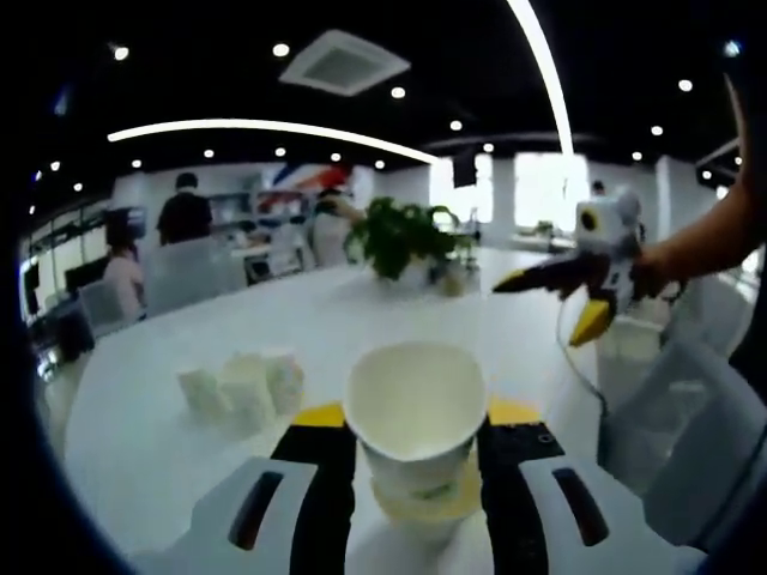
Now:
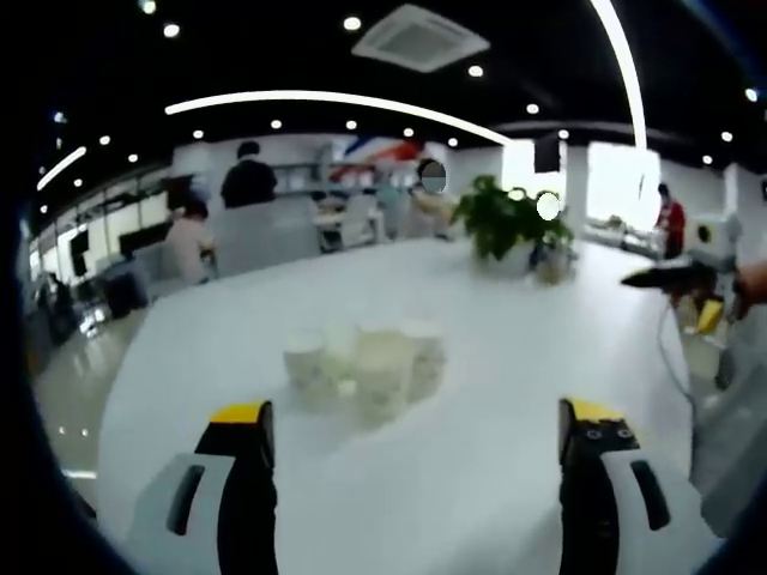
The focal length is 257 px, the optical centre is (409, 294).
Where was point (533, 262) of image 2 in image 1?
[434, 277]
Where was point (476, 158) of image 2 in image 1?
[403, 179]
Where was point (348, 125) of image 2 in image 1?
[277, 152]
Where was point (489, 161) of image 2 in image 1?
[416, 180]
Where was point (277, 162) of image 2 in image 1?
[211, 193]
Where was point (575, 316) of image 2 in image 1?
[468, 325]
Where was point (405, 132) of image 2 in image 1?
[332, 157]
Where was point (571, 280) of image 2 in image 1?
[474, 291]
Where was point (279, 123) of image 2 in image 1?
[212, 153]
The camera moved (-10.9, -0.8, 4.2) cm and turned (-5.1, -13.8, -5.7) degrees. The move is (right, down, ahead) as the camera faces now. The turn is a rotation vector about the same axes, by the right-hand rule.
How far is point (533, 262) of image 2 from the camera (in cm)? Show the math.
Same point in image 1: (434, 277)
Lens distortion: too large to triangulate
Depth ≈ 76.5 cm
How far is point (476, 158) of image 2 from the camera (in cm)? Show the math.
Same point in image 1: (403, 179)
Lens distortion: too large to triangulate
Depth ≈ 597.7 cm
